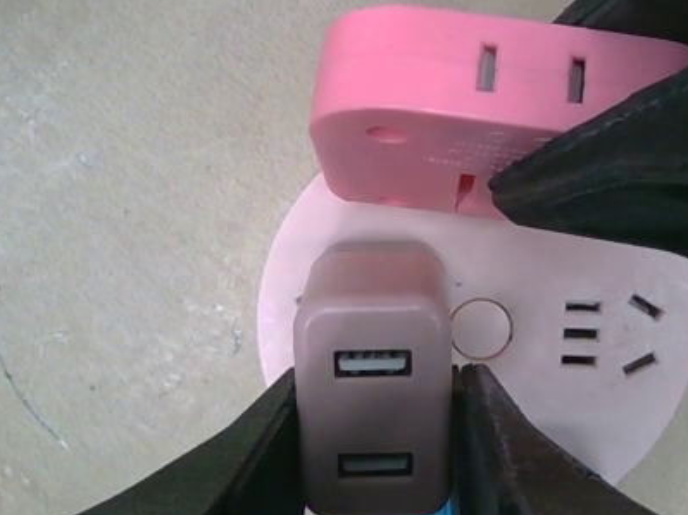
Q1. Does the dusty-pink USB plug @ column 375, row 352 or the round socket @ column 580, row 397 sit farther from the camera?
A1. round socket

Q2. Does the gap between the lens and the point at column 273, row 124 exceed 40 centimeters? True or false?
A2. false

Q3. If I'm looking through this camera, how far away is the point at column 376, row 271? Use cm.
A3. 12.9

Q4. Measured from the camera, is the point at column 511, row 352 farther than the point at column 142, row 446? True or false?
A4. false

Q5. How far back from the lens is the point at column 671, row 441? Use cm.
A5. 19.9

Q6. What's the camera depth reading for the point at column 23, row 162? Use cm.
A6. 19.2

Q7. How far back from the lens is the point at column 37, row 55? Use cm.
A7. 18.6

